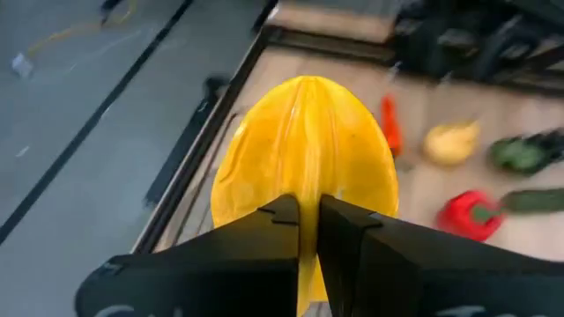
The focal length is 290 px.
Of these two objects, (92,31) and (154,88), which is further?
(92,31)

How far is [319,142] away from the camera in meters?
0.105

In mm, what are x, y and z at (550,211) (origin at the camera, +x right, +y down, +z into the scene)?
(411, 80, 436)

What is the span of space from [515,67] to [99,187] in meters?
1.693

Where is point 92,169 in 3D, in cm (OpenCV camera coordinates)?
(-101.4, 4.9, 149.8)

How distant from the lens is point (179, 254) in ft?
0.136

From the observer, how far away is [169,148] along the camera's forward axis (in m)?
1.544

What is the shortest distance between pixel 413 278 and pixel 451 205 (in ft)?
1.394

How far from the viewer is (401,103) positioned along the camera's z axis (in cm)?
59.1

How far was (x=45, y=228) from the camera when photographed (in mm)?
1349

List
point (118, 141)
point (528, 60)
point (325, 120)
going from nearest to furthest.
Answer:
1. point (325, 120)
2. point (528, 60)
3. point (118, 141)

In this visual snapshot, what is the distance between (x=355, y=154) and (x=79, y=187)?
172.4cm

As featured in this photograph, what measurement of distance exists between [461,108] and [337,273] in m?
0.623

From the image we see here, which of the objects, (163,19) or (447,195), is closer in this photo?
(447,195)

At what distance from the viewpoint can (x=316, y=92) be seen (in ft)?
0.371

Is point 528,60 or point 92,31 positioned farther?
point 92,31

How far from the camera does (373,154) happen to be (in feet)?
0.378

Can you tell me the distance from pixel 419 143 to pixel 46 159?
1859 millimetres

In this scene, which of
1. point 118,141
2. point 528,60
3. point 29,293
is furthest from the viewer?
point 118,141

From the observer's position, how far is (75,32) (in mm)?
2100

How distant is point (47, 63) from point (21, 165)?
2.721 ft

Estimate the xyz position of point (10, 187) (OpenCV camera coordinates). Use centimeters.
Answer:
(-142.9, 14.5, 147.2)

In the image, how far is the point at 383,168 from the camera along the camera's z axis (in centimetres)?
11.6
